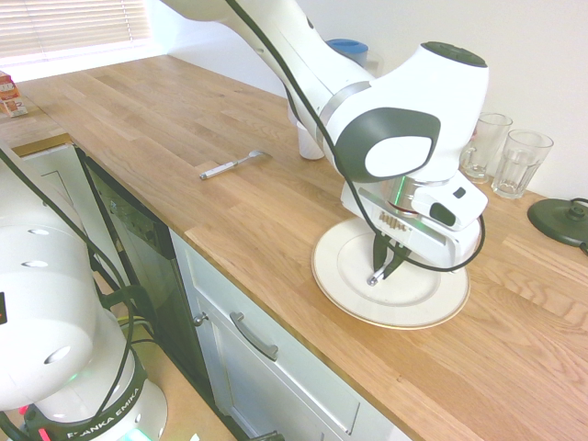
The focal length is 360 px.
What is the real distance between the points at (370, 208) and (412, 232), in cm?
7.0
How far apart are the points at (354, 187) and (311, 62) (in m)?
0.194
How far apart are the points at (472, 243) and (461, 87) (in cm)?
18.7
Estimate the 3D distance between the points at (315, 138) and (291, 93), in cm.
6.3
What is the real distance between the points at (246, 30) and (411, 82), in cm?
16.1
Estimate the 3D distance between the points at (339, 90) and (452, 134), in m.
0.125
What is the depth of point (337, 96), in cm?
36.1
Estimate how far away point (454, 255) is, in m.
0.451
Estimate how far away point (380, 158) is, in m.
0.347
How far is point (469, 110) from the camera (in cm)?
36.0
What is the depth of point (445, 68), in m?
0.335
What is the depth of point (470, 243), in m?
0.431
